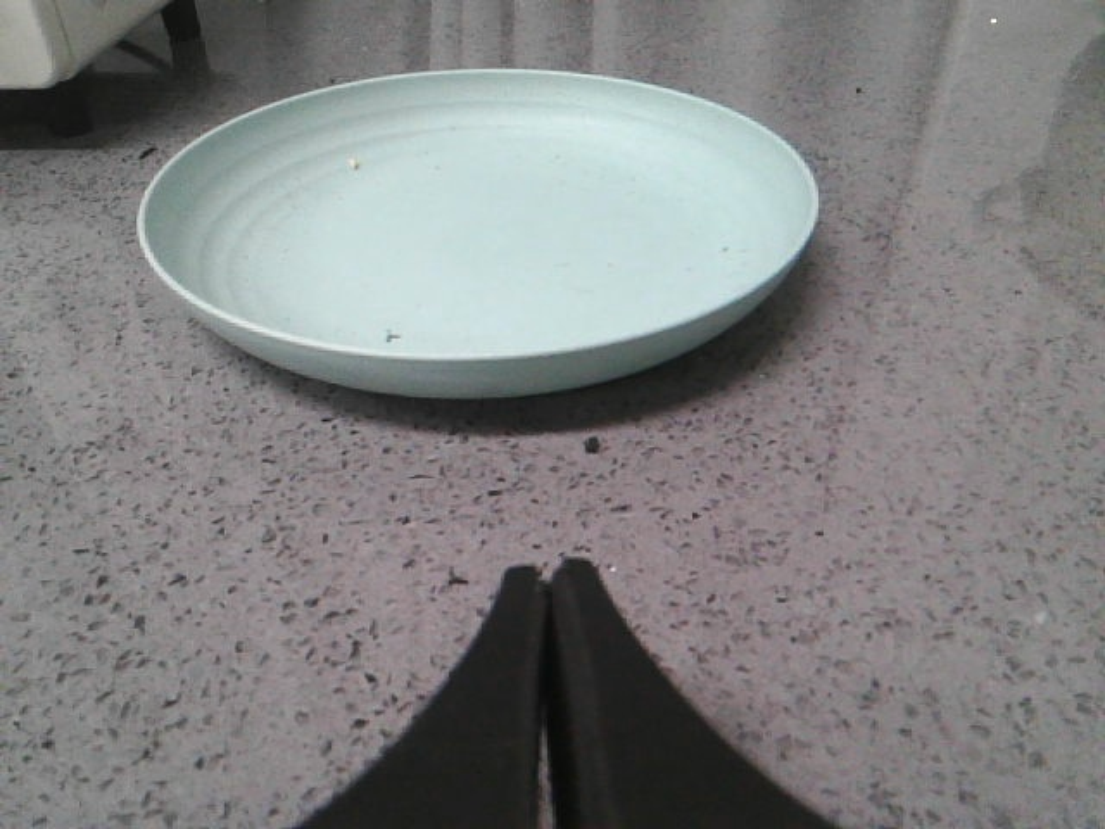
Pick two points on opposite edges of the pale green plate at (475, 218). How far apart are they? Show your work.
Actual size: about 18.2 cm
Edge pixels: (137, 234), (812, 234)
Size in pixels = 812 - 137 = 675 px
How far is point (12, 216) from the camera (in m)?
0.300
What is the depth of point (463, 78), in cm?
33.8
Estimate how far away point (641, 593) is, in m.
0.168
